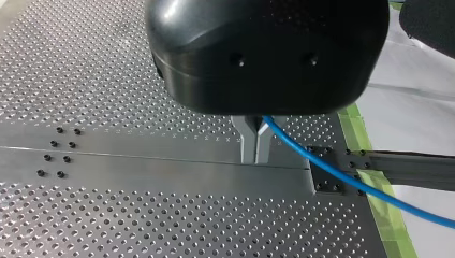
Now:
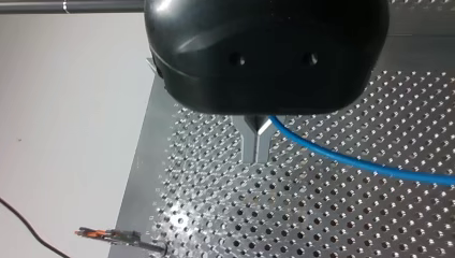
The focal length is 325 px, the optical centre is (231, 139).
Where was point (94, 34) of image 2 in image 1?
out of view
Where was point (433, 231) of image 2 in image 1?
out of view
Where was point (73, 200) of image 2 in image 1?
out of view
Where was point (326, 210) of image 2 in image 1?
out of view
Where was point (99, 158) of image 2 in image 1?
out of view
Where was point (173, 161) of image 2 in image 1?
out of view
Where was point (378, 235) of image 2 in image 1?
out of view
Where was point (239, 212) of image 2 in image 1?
out of view
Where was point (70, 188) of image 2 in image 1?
out of view
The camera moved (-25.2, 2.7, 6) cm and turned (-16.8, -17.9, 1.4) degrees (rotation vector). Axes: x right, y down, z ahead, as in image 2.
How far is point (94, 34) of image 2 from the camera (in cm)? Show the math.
Match in image 1: out of view, so can't triangulate
Estimated depth ~ 65.5 cm
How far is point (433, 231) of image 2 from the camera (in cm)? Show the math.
Match in image 1: out of view, so can't triangulate
Estimated depth ~ 39.3 cm
